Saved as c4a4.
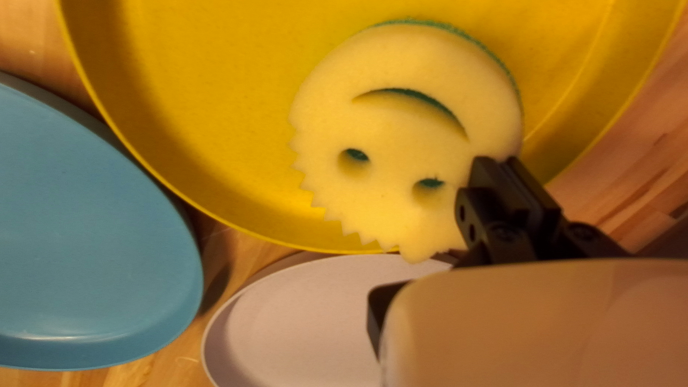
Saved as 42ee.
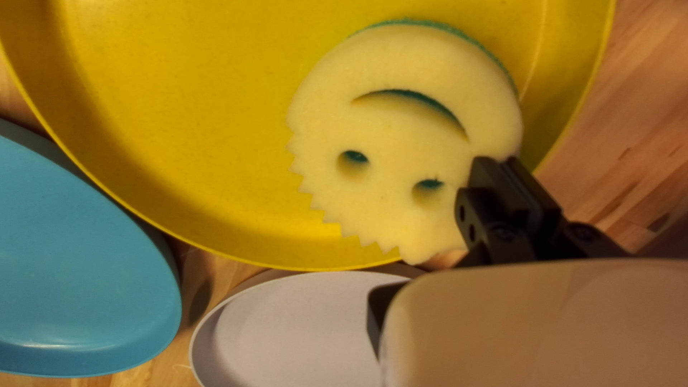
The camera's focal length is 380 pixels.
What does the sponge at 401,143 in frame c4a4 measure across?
77 millimetres.
